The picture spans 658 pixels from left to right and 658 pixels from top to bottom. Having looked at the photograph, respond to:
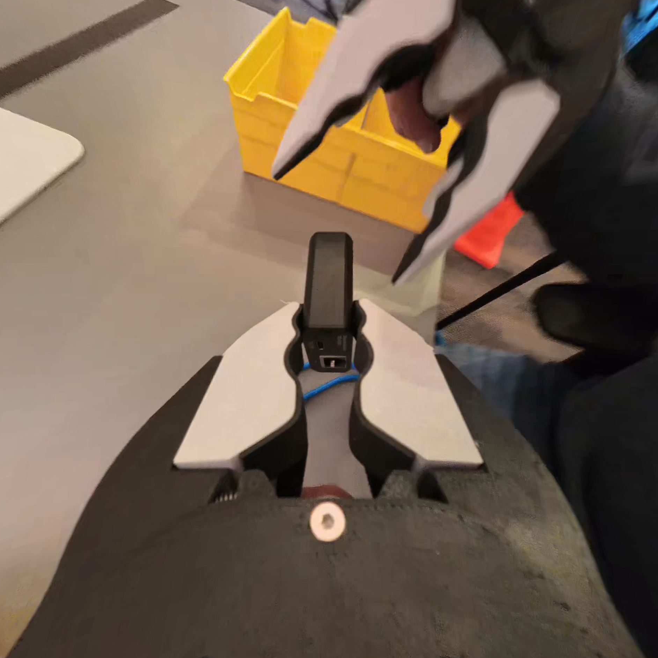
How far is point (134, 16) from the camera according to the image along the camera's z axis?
0.462 meters

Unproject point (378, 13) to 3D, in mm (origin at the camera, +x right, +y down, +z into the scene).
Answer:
(19, -122, 107)

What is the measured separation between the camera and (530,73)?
120 mm

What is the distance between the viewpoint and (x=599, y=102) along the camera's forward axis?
18.1 centimetres

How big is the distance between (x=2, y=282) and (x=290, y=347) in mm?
313

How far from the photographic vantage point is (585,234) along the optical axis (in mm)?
260

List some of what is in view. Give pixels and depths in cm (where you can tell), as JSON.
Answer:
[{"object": "yellow bin", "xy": [284, 101]}, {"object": "grey table", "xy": [140, 246], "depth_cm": 29.0}, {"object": "black switch", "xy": [330, 282], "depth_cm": 11.8}]

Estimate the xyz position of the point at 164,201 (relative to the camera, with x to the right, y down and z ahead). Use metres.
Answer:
(-0.189, -0.147, 0.321)

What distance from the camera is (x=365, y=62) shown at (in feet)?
0.366

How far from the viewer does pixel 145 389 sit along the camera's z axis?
236 mm

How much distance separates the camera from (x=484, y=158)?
0.410ft

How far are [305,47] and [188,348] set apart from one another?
44.3 cm

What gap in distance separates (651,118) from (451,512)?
0.310m

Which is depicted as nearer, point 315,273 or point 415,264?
point 315,273

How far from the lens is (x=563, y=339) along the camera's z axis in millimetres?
293

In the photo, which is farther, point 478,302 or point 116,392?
point 478,302

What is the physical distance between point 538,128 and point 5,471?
373 millimetres

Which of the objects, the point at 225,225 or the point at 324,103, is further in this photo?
the point at 225,225
